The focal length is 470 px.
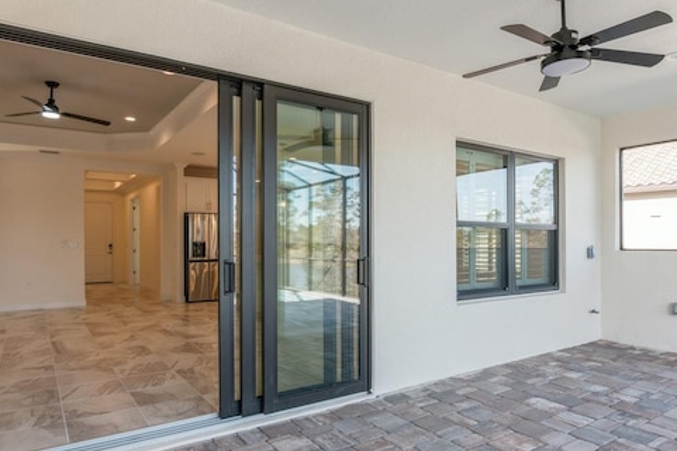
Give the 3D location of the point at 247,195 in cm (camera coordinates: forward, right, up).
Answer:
(322, -61, 20)

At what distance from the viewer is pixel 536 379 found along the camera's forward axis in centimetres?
398

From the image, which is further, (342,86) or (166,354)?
(166,354)

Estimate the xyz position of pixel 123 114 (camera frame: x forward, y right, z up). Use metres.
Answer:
(6.77, -2.93, 1.51)

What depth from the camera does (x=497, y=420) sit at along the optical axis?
122 inches

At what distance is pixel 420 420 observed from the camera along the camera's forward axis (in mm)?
3143

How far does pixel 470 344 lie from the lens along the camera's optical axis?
4286mm

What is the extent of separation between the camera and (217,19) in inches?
124

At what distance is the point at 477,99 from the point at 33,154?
7604 millimetres

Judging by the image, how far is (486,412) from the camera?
326 cm

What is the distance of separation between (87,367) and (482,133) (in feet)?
14.6

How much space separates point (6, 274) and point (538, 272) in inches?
331

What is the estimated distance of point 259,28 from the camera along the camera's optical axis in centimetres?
332

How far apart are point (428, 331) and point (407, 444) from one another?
4.37ft

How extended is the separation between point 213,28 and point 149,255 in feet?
29.0

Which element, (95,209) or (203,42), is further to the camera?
(95,209)

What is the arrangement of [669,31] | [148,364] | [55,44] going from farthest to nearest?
[148,364]
[669,31]
[55,44]

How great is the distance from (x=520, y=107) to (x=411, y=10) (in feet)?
7.25

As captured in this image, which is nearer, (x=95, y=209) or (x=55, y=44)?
(x=55, y=44)

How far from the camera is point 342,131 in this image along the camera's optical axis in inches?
146

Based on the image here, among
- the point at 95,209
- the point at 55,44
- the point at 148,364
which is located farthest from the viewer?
the point at 95,209

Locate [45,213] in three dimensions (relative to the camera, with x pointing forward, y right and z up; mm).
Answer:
(8650, -5077, 193)

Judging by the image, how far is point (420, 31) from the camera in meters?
3.44
